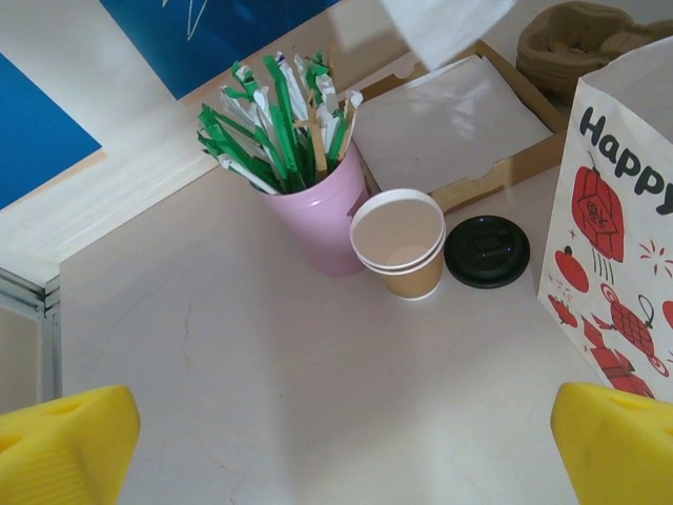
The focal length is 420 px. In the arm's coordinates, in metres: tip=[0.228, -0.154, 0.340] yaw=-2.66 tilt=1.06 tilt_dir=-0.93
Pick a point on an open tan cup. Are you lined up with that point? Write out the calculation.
Open tan cup: at (401, 244)
Going straight down, the gripper lands at: (453, 494)
Error right in the image ≈ -0.008 m
Error up in the image ≈ 0.192 m
Image right, in the arm's axes = (cos(yaw), sin(yaw)) = (cos(-2.66), sin(-2.66)) = (-0.886, -0.463)
Image up, in the arm's axes = (-sin(yaw), cos(yaw)) = (0.463, -0.886)
Move = error right · image right + error up · image up = -0.008 · (-0.886, -0.463) + 0.192 · (0.463, -0.886) = (0.096, -0.166) m
Target = tip + move = (0.228, -0.154) + (0.096, -0.166) = (0.324, -0.320) m
Length of the move = √(0.096² + (-0.166)²) = 0.192 m
Lined up (within 0.02 m)? 0.192 ≥ 0.02, so no
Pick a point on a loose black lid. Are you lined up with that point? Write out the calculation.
Loose black lid: at (487, 251)
Going straight down, the gripper lands at: (453, 494)
Error right in the image ≈ 0.071 m
Error up in the image ≈ 0.219 m
Image right, in the arm's axes = (cos(yaw), sin(yaw)) = (cos(-2.66), sin(-2.66)) = (-0.886, -0.463)
Image up, in the arm's axes = (-sin(yaw), cos(yaw)) = (0.463, -0.886)
Move = error right · image right + error up · image up = 0.071 · (-0.886, -0.463) + 0.219 · (0.463, -0.886) = (0.038, -0.227) m
Target = tip + move = (0.228, -0.154) + (0.038, -0.227) = (0.266, -0.381) m
Length of the move = √(0.038² + (-0.227)²) = 0.230 m
Lined up (within 0.02 m)? 0.230 ≥ 0.02, so no
